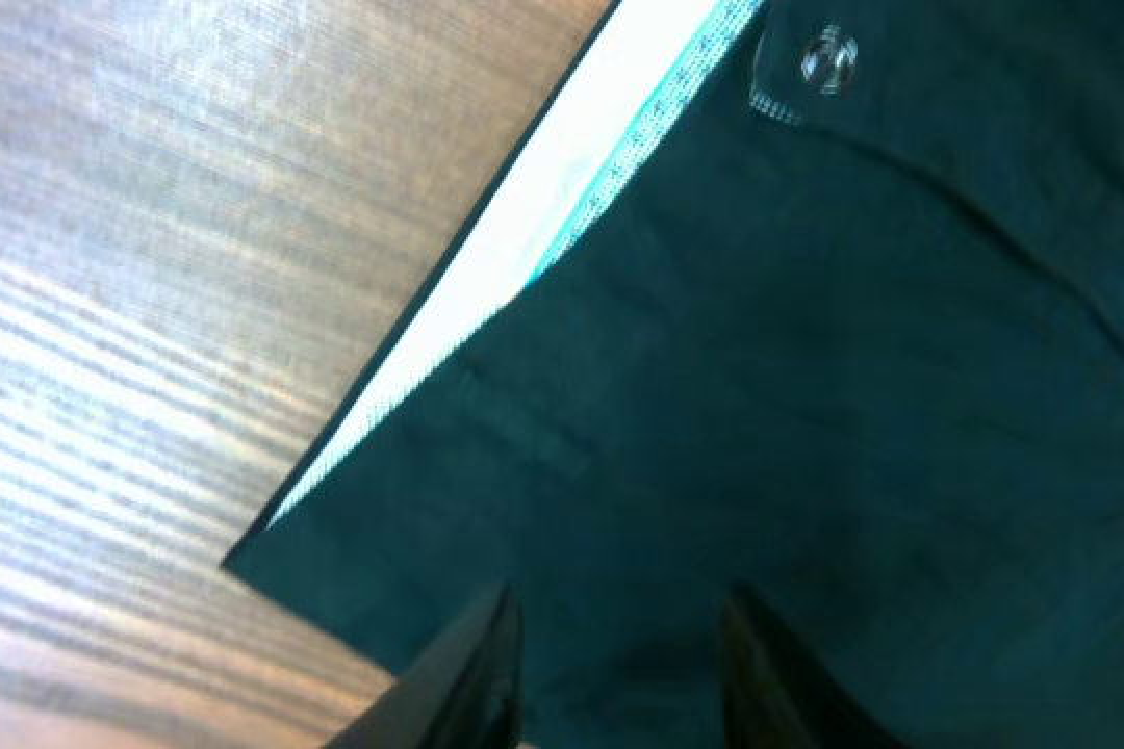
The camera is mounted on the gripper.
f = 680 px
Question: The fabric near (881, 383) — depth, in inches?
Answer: 8 inches

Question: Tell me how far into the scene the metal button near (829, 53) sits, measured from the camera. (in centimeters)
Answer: 18 centimeters

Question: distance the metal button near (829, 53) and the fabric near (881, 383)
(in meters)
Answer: 0.10 meters

